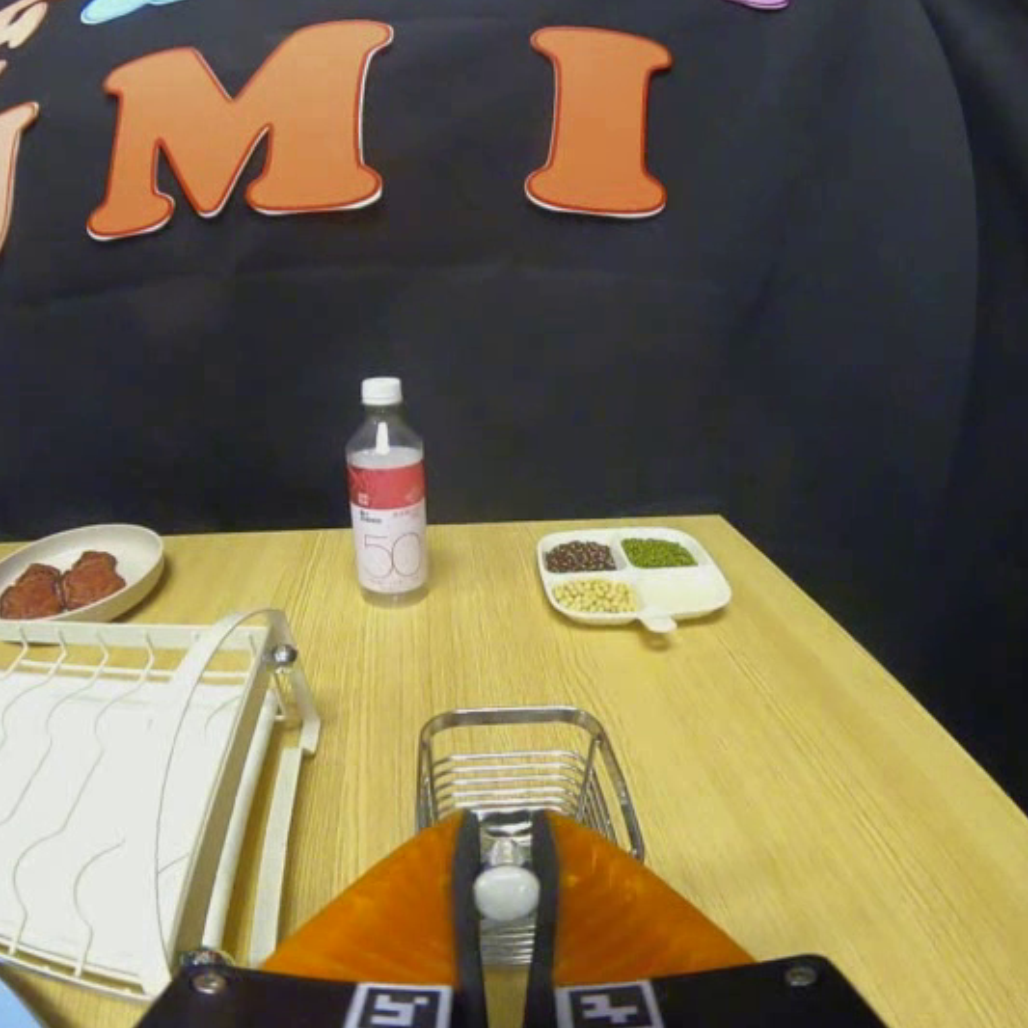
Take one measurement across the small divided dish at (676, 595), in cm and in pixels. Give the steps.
Physical span ≈ 15.0 cm
Edges: (541, 579), (726, 579)
Apparent span = 726 − 541 = 185 px
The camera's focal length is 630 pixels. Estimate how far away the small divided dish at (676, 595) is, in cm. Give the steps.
Distance from the camera = focal length × physical span ÷ apparent span = 630 × 15.0 ÷ 185 = 51.1 cm
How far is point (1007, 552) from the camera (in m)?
0.598
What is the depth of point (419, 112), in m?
0.481
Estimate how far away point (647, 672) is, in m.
0.403
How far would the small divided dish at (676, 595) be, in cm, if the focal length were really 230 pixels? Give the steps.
Distance from the camera = focal length × physical span ÷ apparent span = 230 × 15.0 ÷ 185 = 18.6 cm
